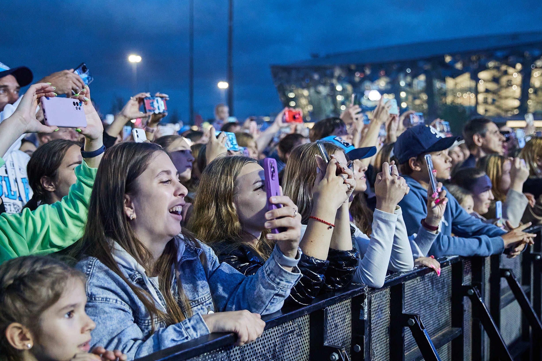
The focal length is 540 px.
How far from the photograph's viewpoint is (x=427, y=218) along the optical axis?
3452 mm

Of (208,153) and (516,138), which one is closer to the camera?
(208,153)

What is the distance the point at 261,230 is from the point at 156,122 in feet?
9.23

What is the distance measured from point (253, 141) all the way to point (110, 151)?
13.6 feet

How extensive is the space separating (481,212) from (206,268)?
12.2 ft

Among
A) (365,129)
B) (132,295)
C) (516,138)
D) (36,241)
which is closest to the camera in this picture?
(132,295)

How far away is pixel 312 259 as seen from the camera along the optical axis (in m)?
2.27

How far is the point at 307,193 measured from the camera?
314 cm

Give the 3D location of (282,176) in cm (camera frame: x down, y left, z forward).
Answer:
(-4, -10, 492)

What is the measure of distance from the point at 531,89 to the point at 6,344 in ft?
244

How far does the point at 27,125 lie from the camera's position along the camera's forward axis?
2.03 metres

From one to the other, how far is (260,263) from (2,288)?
122 centimetres

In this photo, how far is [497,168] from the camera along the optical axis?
561 centimetres

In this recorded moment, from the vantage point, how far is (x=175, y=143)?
15.8 feet

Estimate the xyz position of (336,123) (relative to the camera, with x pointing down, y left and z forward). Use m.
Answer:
(-0.58, -0.67, 5.54)

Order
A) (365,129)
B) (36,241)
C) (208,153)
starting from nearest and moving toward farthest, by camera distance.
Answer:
(36,241), (208,153), (365,129)

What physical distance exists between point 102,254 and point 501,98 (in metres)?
75.0

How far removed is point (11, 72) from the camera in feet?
13.4

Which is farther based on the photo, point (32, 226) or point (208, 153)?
point (208, 153)

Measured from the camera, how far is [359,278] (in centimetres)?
269

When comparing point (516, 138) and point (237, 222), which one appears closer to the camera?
point (237, 222)

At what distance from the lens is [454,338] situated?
137 inches

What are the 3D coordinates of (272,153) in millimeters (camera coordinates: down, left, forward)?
(-340, -22, 6945)
